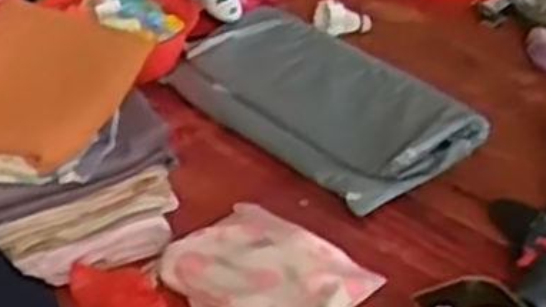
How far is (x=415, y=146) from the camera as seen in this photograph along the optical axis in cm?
130.3

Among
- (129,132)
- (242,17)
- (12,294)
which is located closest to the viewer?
(12,294)

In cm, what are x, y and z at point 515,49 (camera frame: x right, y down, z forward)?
(36.3, -15.6, 158.4)

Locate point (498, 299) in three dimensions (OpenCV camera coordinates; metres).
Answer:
(0.224, 0.145, 1.063)

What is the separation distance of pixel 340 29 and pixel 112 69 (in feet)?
1.731

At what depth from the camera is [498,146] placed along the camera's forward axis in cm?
147.0

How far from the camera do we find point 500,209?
1.227m

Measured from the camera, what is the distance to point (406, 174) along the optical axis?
1278 millimetres

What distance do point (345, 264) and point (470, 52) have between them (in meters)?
0.624

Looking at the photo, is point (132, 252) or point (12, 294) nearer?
point (12, 294)

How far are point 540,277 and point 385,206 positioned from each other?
0.209 m

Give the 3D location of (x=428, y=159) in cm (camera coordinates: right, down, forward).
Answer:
(18.6, 0.7, 127.6)

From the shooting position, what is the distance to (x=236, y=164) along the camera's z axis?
135.9 cm

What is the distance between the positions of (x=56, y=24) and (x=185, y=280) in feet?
0.988

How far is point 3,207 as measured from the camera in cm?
110.8

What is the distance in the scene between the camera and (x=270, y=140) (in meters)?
1.391

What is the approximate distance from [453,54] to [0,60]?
790mm

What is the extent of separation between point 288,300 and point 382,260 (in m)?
0.156

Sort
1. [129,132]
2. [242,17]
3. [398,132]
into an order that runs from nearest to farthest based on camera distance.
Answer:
[129,132]
[398,132]
[242,17]

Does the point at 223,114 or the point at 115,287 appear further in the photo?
the point at 223,114

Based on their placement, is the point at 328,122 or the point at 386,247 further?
the point at 328,122

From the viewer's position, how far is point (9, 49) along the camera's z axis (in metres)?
1.116

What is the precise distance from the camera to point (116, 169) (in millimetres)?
1160
